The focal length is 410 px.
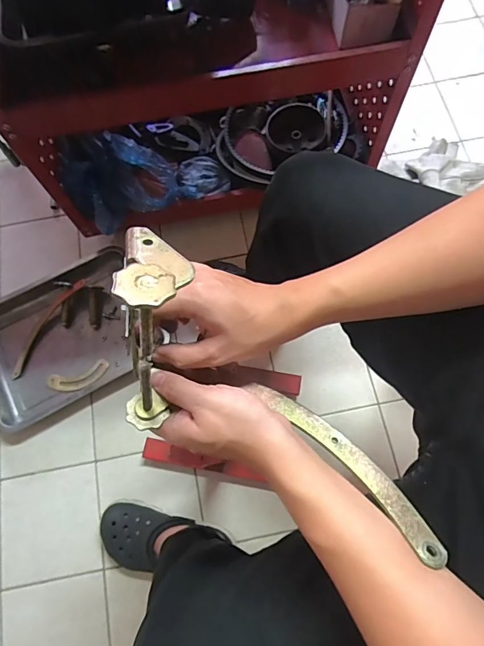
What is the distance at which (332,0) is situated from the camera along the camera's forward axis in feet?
2.125

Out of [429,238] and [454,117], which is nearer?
[429,238]

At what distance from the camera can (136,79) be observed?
2.185 ft

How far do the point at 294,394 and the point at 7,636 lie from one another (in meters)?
0.682

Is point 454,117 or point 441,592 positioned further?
point 454,117

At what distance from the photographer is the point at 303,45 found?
705mm

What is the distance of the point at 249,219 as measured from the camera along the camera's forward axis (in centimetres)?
97.3

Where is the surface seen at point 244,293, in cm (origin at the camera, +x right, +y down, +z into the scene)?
(0.2, -2.3, 31.8)

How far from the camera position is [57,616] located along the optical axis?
0.741 meters

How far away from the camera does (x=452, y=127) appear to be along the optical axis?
1.021 metres

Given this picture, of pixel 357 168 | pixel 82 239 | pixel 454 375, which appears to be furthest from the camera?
pixel 82 239

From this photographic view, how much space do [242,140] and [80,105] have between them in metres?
0.390

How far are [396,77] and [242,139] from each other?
1.124ft

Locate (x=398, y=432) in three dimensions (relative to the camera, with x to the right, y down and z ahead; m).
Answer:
(0.317, 0.221, 0.825)

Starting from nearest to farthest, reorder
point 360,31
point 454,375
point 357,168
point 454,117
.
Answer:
point 454,375, point 357,168, point 360,31, point 454,117

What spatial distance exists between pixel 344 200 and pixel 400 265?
11.0 centimetres

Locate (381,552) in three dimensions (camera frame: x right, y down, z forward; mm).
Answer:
(88, 144, 255)

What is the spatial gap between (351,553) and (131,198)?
29.94 inches

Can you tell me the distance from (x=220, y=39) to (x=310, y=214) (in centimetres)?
46.6

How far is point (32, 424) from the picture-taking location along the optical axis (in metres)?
0.805

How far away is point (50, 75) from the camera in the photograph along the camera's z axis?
2.025 feet

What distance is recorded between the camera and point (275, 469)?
281 mm

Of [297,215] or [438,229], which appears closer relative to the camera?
[438,229]
